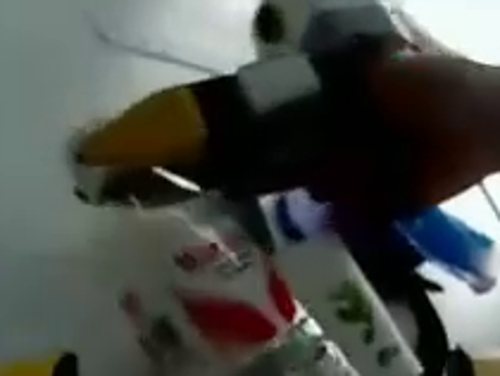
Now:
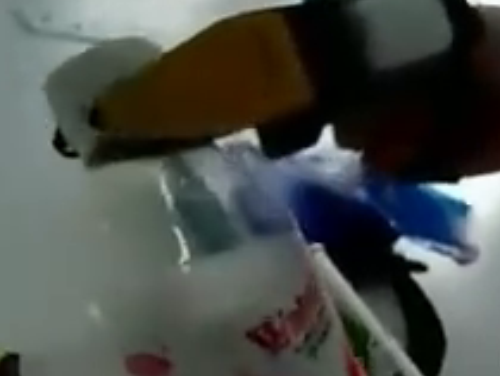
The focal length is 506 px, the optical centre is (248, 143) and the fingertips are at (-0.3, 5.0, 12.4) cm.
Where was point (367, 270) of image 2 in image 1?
[391, 286]
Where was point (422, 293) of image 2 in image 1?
[434, 311]
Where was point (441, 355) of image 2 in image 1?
[442, 366]
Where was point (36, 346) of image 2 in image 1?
[89, 343]
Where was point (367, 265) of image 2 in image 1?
[391, 282]
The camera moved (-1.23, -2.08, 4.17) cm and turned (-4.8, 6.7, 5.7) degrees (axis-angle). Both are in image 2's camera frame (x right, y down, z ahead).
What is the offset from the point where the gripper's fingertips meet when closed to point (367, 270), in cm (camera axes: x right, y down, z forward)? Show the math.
In image 1: (391, 286)
Lens distortion: significant, but it mostly cancels in the depth
With the camera's turn undone = (391, 286) rotated by (4.8, -6.7, -5.7) degrees = (338, 227)
Disparity in y = 227 - 270 = -43 px
Pixels from centre = 227 - 143 = 84 px
Depth = (focal length × move down - pixels from centre × move ahead) / disparity = (506 × (-2.08) - 84 × 4.17) / (-43) = (-1052.48 - 350.28) / (-43) = -1402.76 / (-43) = 32.6 cm
Right of the camera ≈ 8.0 cm
Down from the camera ≈ 8.5 cm
Offset = (right, down, depth) - fingertips = (8.0, 8.5, 32.6) - (-0.3, 5.0, 12.4) = (8.3, 3.5, 20.2) cm
Between the fingers? no
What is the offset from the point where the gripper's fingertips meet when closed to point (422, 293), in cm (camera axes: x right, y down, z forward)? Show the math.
In image 1: (434, 311)
Lens distortion: significant, but it mostly cancels in the depth
With the camera's turn undone = (434, 311) rotated by (4.8, -6.7, -5.7) degrees = (379, 245)
Disparity in y = 245 - 293 = -48 px
Pixels from centre = 245 - 143 = 102 px
Depth = (focal length × move down - pixels from centre × move ahead) / disparity = (506 × (-2.08) - 102 × 4.17) / (-48) = (-1052.48 - 425.34) / (-48) = -1477.82 / (-48) = 30.8 cm
Right of the camera ≈ 11.4 cm
Down from the camera ≈ 9.9 cm
Offset = (right, down, depth) - fingertips = (11.4, 9.9, 30.8) - (-0.3, 5.0, 12.4) = (11.7, 4.9, 18.4) cm
Between the fingers? no
